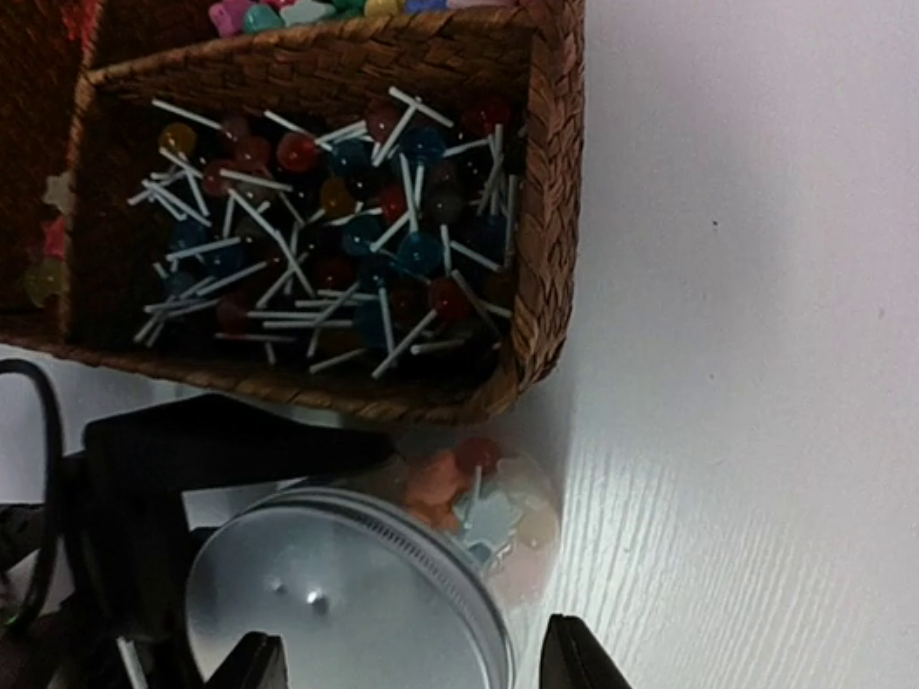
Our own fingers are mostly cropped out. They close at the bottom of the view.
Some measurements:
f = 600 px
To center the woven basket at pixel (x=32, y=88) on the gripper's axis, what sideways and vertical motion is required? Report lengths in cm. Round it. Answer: Left: 19 centimetres, then up: 10 centimetres
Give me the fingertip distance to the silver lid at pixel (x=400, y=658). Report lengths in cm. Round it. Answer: 3 centimetres
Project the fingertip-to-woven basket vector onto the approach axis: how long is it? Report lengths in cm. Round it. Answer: 22 centimetres
